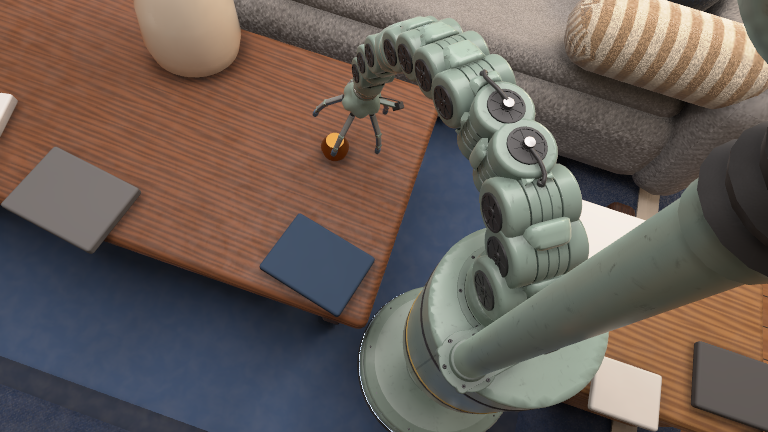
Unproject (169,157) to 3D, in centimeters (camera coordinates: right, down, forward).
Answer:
(-59.4, -16.2, 134.7)

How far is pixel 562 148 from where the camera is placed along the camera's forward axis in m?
1.768

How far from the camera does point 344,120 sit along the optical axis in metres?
1.444

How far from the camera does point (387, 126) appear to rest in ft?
4.754

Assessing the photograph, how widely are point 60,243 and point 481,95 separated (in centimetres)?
159.2

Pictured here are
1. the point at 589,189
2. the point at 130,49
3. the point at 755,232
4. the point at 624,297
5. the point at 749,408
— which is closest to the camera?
the point at 755,232

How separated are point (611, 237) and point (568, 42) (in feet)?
1.915

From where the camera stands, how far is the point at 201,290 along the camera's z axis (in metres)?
1.613

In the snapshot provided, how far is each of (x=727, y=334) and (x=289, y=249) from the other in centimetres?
113.2

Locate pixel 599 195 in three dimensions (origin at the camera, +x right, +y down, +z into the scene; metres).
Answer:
(0.844, -0.080, 1.904)

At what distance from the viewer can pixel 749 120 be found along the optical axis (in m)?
1.369

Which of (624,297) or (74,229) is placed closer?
(624,297)

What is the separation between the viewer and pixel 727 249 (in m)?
0.213

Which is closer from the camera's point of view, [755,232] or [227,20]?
[755,232]

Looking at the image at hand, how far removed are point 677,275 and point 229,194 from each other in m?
1.214

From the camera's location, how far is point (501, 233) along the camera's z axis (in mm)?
622

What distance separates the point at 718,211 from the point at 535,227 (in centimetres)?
39.7

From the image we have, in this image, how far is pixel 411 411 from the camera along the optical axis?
129.1 centimetres

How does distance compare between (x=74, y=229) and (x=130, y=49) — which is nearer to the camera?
(x=74, y=229)

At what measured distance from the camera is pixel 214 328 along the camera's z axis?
156.9cm

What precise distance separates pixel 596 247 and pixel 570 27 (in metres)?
0.645

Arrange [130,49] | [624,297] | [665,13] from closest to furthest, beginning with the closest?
[624,297]
[665,13]
[130,49]

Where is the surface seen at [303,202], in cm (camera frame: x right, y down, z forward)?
(-22.0, -3.7, 132.8)
